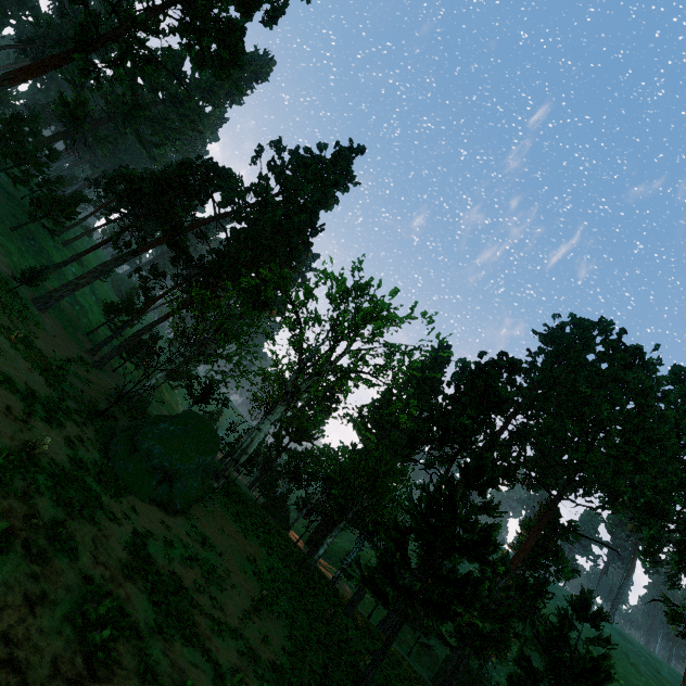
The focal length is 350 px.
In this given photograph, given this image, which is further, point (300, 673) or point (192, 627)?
point (300, 673)

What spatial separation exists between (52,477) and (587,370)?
51.5 m

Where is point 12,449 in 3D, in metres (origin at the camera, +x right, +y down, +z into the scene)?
(-10.09, 3.27, 10.63)

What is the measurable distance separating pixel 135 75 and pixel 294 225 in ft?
177

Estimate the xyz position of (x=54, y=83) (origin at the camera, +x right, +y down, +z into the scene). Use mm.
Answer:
(-63304, -57115, 76699)

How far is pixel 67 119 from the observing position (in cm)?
6031

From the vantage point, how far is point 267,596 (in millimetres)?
18846

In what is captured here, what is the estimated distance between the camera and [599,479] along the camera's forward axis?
34.8 meters

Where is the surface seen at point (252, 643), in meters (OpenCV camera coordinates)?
(-3.79, 12.55, 14.50)

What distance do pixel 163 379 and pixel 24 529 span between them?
6389cm

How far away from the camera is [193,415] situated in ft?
81.2

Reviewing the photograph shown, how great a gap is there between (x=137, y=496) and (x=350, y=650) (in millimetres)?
15242

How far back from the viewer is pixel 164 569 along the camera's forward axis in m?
14.0

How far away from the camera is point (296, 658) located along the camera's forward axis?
16009mm

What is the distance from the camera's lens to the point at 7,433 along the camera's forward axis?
11104 mm

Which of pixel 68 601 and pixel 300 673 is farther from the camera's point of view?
pixel 300 673

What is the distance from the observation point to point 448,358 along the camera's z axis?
6424 cm

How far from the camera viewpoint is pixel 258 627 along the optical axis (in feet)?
52.5

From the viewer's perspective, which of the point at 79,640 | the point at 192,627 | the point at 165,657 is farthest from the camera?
the point at 192,627

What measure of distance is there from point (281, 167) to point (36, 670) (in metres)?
46.2

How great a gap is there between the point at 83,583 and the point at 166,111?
296 feet

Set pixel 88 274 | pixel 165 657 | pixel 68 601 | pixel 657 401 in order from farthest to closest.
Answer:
pixel 657 401, pixel 88 274, pixel 165 657, pixel 68 601

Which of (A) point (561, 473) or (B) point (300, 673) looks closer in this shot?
(B) point (300, 673)
